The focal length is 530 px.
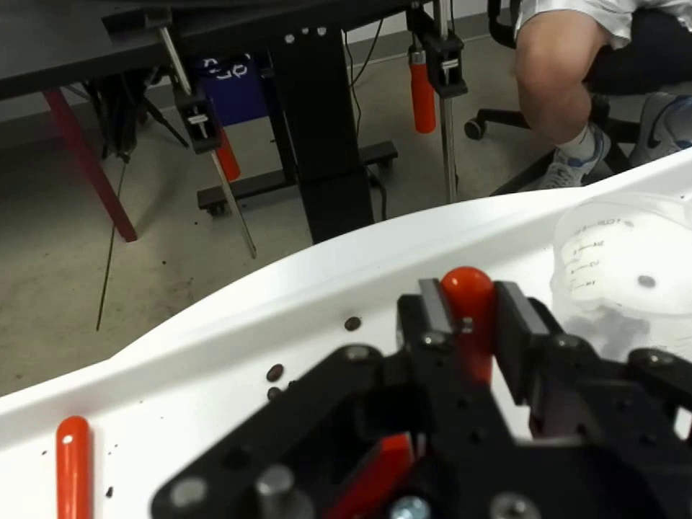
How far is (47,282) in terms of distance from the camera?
1.422 meters

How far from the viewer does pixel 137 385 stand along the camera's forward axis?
1.038ft

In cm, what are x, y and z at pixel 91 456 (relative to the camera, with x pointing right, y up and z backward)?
(-14.1, -11.0, -30.0)

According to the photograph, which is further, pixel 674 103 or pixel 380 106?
pixel 380 106

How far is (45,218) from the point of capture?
162.0cm

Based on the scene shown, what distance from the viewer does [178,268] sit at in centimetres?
138.5

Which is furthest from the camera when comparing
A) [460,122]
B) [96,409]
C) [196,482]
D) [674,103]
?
[460,122]

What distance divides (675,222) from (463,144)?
1427 mm

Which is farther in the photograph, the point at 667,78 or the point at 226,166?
the point at 667,78

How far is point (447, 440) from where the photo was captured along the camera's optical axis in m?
0.089

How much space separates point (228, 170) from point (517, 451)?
45.2cm

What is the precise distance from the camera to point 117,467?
0.983ft

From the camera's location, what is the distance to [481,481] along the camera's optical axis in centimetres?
7.7

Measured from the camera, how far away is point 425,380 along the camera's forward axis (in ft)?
0.355

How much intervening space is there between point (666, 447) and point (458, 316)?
8.0cm

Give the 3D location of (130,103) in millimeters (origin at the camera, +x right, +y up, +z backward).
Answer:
(-197, 143, -494)

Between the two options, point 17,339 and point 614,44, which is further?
point 17,339

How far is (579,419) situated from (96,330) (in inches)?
53.41

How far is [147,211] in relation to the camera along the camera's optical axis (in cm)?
156.0

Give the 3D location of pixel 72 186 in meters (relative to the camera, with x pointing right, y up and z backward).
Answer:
(-0.864, 0.232, -1.711)

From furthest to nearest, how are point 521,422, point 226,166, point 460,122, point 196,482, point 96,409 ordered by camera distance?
point 460,122, point 226,166, point 96,409, point 521,422, point 196,482

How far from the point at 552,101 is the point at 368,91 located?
103.3 cm

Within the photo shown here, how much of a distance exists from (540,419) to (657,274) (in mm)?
164
